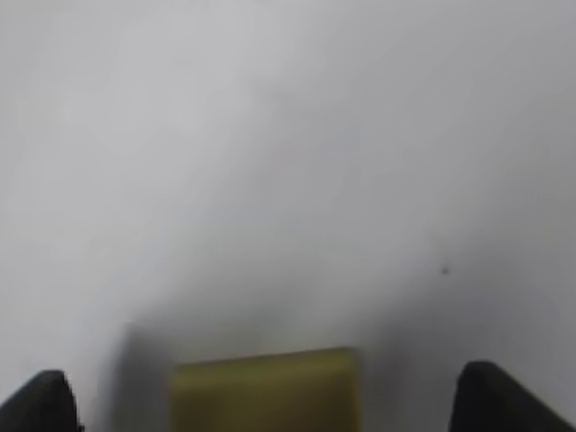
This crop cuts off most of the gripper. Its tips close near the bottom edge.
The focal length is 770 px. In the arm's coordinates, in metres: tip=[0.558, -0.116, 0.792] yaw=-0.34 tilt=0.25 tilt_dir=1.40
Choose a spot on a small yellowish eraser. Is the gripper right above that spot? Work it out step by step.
Small yellowish eraser: pixel (265, 421)
Where the gripper would land: (268, 421)
Error right in the picture ≈ 0.000 m
Error up in the picture ≈ 0.000 m
Picture right, in the arm's axes = (cos(yaw), sin(yaw)) = (cos(-0.34), sin(-0.34)) = (0.943, -0.333)
Picture up, in the arm's axes = (-sin(yaw), cos(yaw)) = (0.333, 0.943)
Move = error right * picture right + error up * picture up = 0.000 * (0.943, -0.333) + 0.000 * (0.333, 0.943) = (0.000, 0.000) m
Goal = tip + move = (0.558, -0.116) + (0.000, 0.000) = (0.558, -0.116) m
Length of the move = sqrt(0.000^2 + 0.000^2) = 0.000 m
Lined up (within 0.02 m)? 0.000 < 0.02, so yes
